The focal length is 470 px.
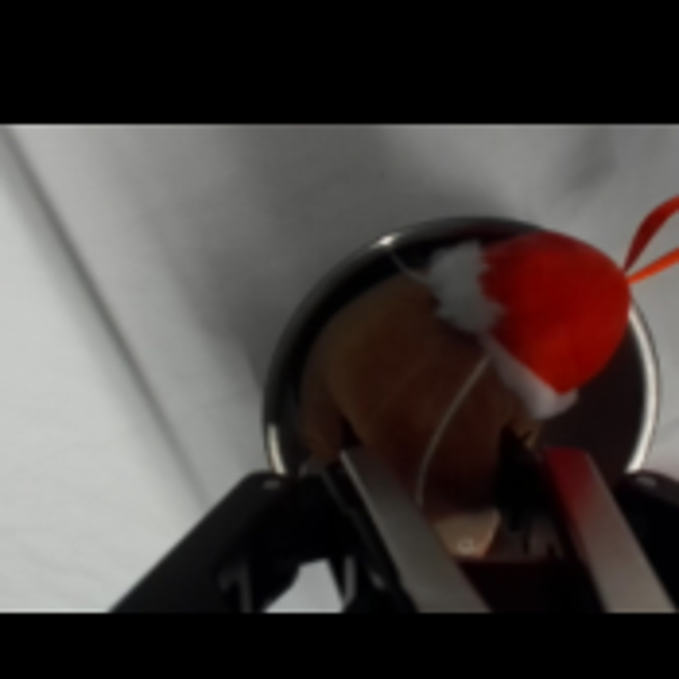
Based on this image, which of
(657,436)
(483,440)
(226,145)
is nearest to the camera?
(483,440)

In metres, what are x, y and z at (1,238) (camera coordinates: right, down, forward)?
(-0.137, -0.041, 0.191)

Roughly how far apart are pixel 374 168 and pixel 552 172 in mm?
68

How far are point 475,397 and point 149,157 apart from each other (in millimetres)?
153

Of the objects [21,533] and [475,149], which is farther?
[21,533]

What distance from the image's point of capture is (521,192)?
187 millimetres

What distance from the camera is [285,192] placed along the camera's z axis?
0.188m

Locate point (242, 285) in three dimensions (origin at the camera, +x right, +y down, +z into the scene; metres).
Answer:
(-0.040, -0.022, 0.195)

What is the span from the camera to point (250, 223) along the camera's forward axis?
19.0 centimetres

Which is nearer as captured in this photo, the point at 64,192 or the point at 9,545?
the point at 64,192

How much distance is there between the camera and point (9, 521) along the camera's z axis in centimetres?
21.7

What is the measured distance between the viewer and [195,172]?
0.611 feet

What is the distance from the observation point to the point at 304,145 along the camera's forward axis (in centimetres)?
18.4

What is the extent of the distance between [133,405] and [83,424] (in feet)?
0.085

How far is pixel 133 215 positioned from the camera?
0.621 feet

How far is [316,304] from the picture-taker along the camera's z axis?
0.148 metres

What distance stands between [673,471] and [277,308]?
7.54 inches
